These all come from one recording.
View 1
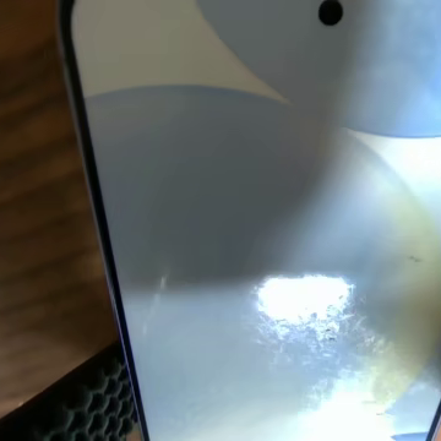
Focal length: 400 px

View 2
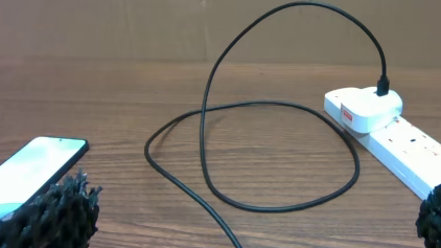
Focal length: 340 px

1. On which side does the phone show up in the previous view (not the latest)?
Right
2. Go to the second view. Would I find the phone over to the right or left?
Left
